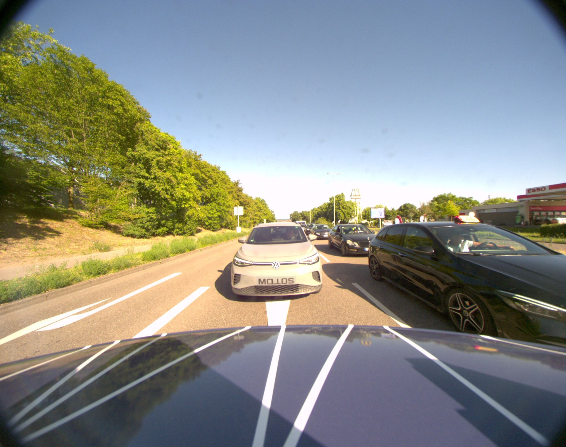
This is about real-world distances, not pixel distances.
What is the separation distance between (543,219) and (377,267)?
173 ft

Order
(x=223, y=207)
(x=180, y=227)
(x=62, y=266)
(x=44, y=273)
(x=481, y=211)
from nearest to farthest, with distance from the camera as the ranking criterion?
(x=44, y=273)
(x=62, y=266)
(x=180, y=227)
(x=223, y=207)
(x=481, y=211)

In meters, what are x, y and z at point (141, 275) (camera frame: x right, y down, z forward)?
(-5.21, 1.83, 7.25)

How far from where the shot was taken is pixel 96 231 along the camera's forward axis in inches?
510

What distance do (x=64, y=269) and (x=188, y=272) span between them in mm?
3752

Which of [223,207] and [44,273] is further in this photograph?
[223,207]

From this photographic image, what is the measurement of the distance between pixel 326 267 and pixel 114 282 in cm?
713

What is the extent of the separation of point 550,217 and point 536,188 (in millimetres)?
14483

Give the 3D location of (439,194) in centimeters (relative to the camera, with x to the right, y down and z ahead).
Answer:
(5376, -1089, 6856)

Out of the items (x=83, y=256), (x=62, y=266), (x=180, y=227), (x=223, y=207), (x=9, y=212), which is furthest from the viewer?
(x=223, y=207)

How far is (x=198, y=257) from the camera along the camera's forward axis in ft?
36.7

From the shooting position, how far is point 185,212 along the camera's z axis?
20.1m

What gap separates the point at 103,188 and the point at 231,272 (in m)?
19.1

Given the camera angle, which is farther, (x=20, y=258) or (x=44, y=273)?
(x=20, y=258)

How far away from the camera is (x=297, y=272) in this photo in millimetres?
3627

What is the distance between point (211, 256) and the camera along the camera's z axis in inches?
444

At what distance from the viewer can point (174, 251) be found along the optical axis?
33.1ft

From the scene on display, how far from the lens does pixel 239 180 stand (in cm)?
4581

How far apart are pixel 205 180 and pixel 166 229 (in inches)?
692

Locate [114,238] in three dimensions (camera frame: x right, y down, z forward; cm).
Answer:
(-1128, 85, 1319)

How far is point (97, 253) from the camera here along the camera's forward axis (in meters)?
10.4

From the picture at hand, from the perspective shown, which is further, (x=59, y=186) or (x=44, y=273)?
(x=59, y=186)

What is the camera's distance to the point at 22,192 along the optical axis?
9.87m
